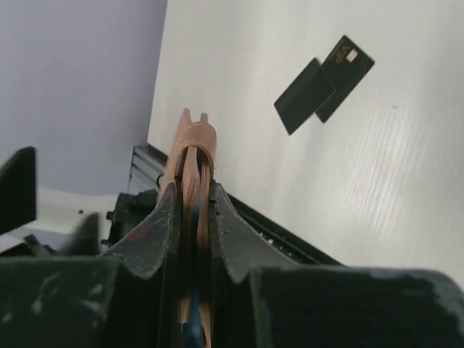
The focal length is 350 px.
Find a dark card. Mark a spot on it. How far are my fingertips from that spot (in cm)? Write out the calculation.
Where the fingertips would meet: at (198, 189), depth ≈ 14.9 cm
Dark card: at (310, 88), depth ≈ 41.0 cm
Ahead = object depth - fingertip depth = 41.0 - 14.9 = 26.1 cm
Right of the fingertips ≈ 12.6 cm
Down from the fingertips ≈ -8.4 cm
Total distance = sqrt(ahead^2 + right^2 + down^2) = sqrt(26.1^2 + 12.6^2 + (-8.4)^2) = 30.2 cm
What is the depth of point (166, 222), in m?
0.10
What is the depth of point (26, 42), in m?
0.70
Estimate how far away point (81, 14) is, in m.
0.74
